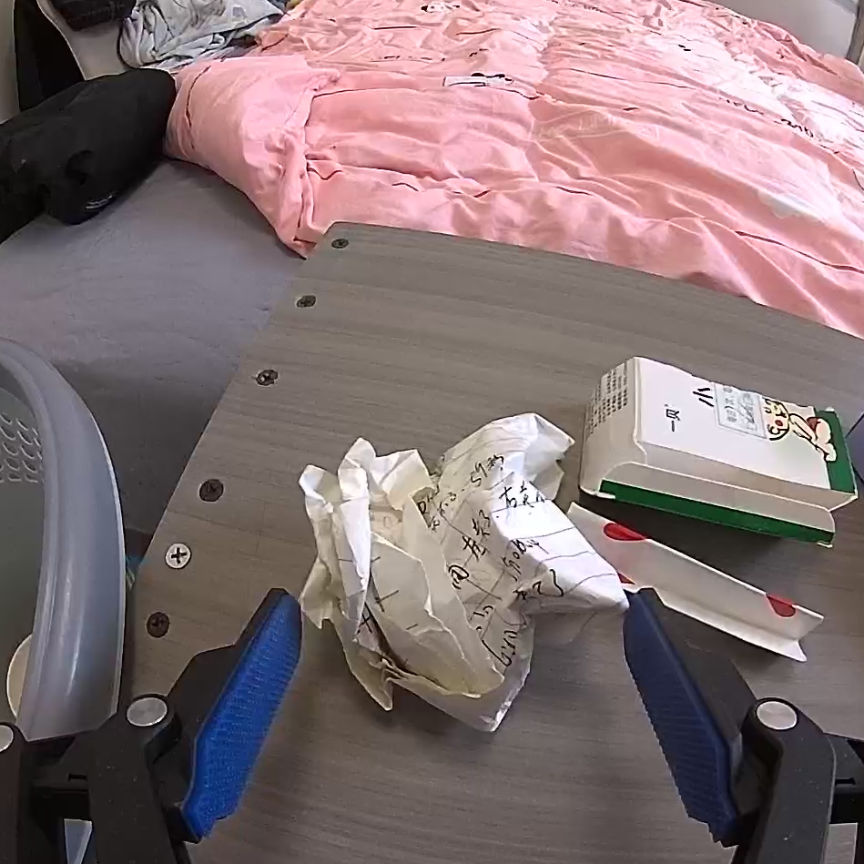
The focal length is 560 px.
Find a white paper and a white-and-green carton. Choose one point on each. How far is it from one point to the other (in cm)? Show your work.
White paper: at (431, 578), depth: about 11.5 cm
White-and-green carton: at (678, 442), depth: about 15.1 cm
Difference in the image plane: about 7.4 cm
Depth difference = 15.1 - 11.5 = 3.6 cm
Straight-line distance = sqrt(difference in the image plane^2 + depth difference^2) = sqrt(7.4^2 + 3.6^2) = 8.2 cm
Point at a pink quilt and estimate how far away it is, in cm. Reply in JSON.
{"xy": [664, 134], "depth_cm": 50.1}
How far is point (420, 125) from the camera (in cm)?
51.8
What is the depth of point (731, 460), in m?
0.149
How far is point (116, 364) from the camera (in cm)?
38.3
